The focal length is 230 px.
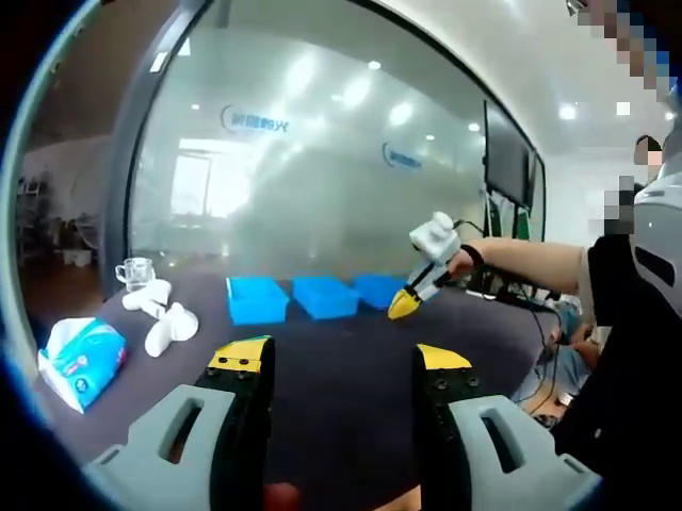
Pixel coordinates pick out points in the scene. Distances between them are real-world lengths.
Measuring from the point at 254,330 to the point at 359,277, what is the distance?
0.38m

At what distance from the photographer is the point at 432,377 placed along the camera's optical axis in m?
0.07

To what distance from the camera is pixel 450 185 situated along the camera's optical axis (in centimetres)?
113.3

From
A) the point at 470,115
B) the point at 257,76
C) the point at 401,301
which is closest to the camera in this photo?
the point at 401,301

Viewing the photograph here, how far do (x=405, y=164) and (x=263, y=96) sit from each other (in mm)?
664

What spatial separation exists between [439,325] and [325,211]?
1.761ft

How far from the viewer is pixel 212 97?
0.53 metres

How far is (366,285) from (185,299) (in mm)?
468

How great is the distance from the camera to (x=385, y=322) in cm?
47.6

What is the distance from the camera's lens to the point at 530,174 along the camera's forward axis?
92.6cm

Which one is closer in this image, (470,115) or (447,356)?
(447,356)

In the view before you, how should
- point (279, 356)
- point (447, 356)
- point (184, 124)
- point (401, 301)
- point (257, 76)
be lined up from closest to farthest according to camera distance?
point (447, 356) < point (279, 356) < point (401, 301) < point (184, 124) < point (257, 76)

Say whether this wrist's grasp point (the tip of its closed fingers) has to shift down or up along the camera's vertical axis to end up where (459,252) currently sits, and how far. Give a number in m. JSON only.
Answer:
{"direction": "up", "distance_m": 0.040}

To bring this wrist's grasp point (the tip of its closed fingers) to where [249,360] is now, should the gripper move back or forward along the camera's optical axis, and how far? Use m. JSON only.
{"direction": "back", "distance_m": 0.042}

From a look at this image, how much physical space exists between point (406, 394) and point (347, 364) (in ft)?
0.33

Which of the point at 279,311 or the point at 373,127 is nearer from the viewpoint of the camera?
the point at 279,311

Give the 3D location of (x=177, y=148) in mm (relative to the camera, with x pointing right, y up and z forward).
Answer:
(-533, 309, 511)

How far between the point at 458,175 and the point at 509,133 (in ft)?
1.44

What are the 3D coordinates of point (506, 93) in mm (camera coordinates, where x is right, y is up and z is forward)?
(1513, 1453, 1346)

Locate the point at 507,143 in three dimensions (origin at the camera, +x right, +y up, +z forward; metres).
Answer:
(0.729, 0.468, 0.750)

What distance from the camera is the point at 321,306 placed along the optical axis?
0.46m

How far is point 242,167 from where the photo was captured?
63.2 centimetres

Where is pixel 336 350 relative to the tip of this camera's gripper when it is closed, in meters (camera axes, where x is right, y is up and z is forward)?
(-0.015, -0.120, 0.217)

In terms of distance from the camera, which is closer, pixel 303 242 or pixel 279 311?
pixel 279 311

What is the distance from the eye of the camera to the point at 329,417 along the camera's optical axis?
192mm

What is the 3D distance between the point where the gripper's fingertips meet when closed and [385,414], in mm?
166

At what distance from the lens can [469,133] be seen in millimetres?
1199
